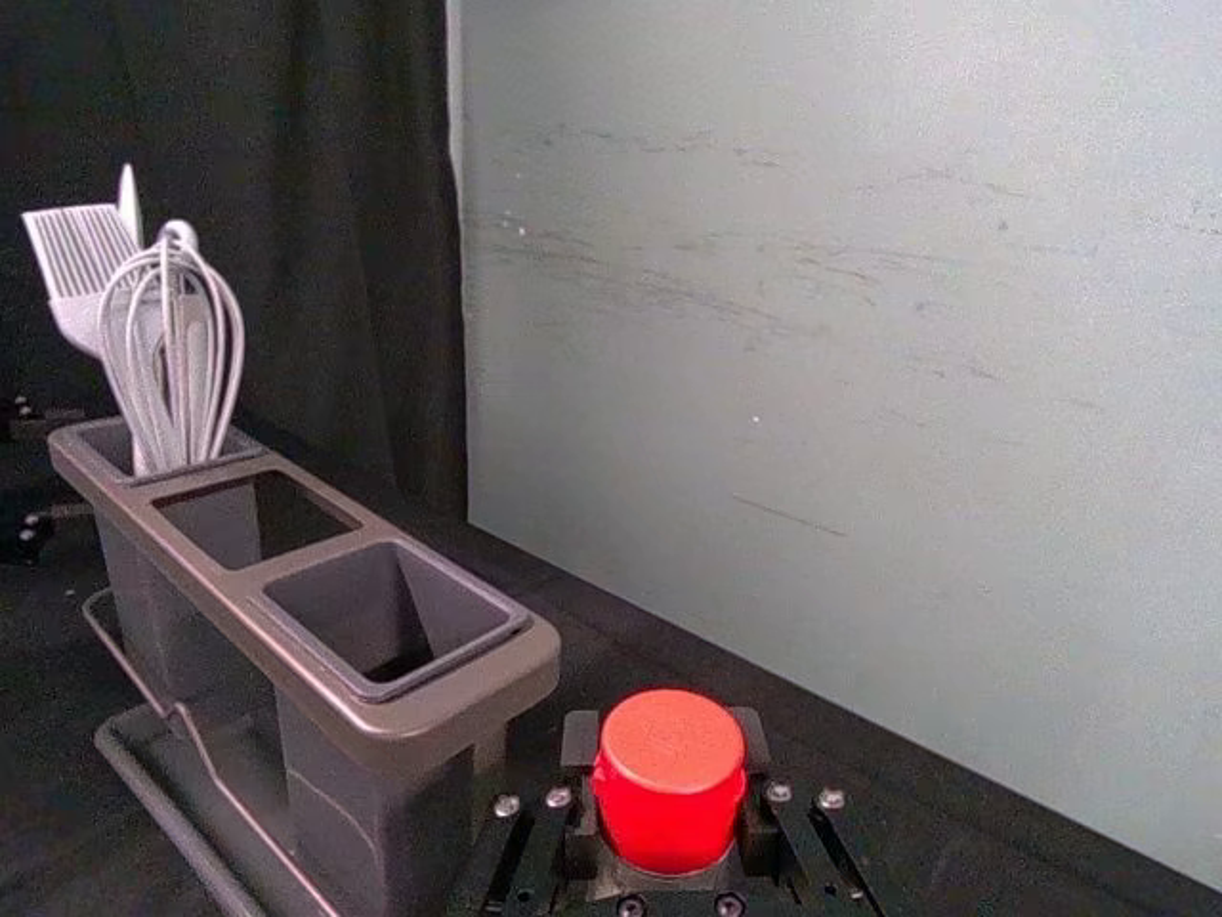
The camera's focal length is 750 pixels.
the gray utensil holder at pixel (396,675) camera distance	251 mm.
